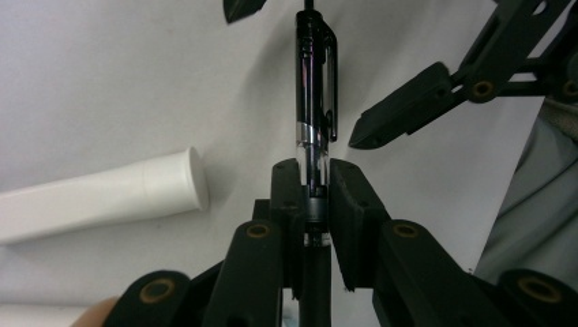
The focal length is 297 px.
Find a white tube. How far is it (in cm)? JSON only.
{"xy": [102, 197], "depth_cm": 11.3}
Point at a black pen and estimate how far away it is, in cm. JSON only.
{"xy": [313, 102], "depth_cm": 9.2}
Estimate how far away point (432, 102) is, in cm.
10.3
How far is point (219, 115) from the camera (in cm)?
14.4
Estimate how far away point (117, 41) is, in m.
0.142
